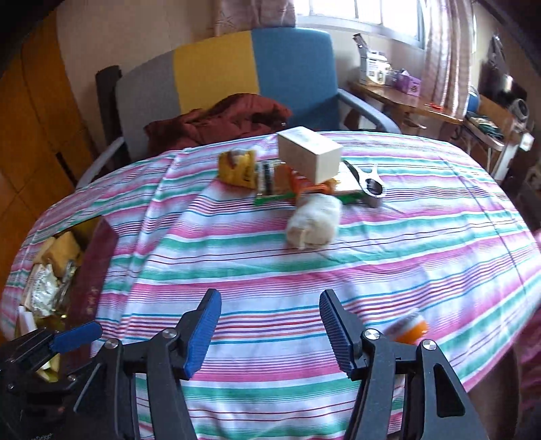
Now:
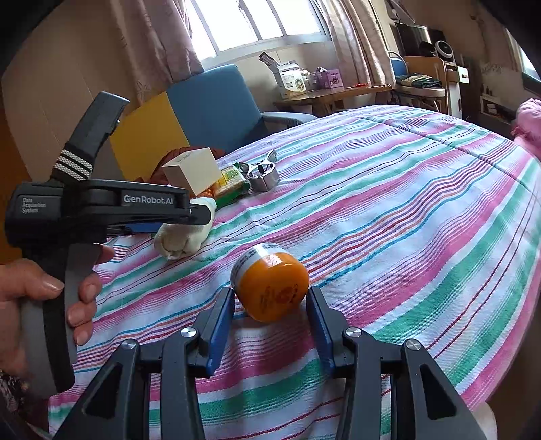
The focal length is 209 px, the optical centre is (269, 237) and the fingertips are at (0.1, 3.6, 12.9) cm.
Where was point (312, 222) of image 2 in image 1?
[413, 264]
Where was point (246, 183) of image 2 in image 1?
[360, 194]
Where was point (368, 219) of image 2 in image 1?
[442, 275]
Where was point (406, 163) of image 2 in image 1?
[467, 236]
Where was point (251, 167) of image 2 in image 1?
[359, 174]
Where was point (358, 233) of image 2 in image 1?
[436, 284]
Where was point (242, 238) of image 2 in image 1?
[362, 251]
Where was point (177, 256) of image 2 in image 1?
[305, 247]
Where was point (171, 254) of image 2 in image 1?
[304, 245]
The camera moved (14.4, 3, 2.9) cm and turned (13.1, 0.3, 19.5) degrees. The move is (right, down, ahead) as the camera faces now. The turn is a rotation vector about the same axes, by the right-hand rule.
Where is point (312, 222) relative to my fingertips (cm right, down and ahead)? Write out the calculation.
Same point in image 1: (413, 264)
Lens distortion: too large to triangulate
Depth ≈ 17.7 cm
Right of the camera = (x - centre x) × depth / focal length = (312 - 269) × 17.7 / 209 = 3.6 cm
Down from the camera = (y - centre y) × depth / focal length = (222 - 237) × 17.7 / 209 = -1.3 cm
Offset = (right, down, depth) - fingertips = (3.6, -1.3, 17.7) - (0.1, 3.6, 12.9) = (3.5, -4.9, 4.8) cm
Between the fingers? no
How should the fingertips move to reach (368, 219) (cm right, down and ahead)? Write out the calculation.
Same point in image 1: (442, 275)
Lens distortion: too large to triangulate
Depth ≈ 15.4 cm
Right of the camera ≈ 7.9 cm
Down from the camera ≈ -1.4 cm
Offset = (right, down, depth) - fingertips = (7.9, -1.4, 15.4) - (0.1, 3.6, 12.9) = (7.8, -5.0, 2.5) cm
Between the fingers? no
